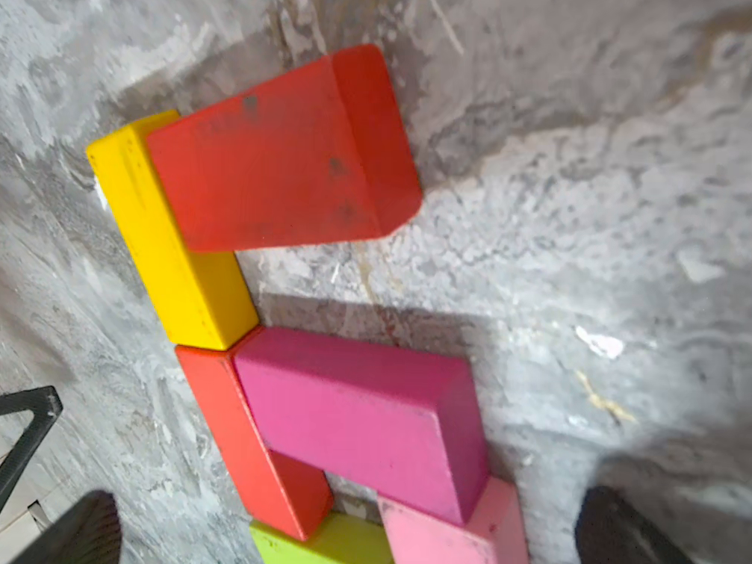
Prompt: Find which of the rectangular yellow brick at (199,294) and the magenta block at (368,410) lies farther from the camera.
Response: I'd go with the rectangular yellow brick.

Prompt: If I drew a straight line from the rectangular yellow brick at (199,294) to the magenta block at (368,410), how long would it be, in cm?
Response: Roughly 5.5 centimetres in a straight line.

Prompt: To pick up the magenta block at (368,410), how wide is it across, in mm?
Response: 33 millimetres, roughly.

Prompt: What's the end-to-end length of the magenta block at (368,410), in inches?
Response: My estimate is 2.6 inches.

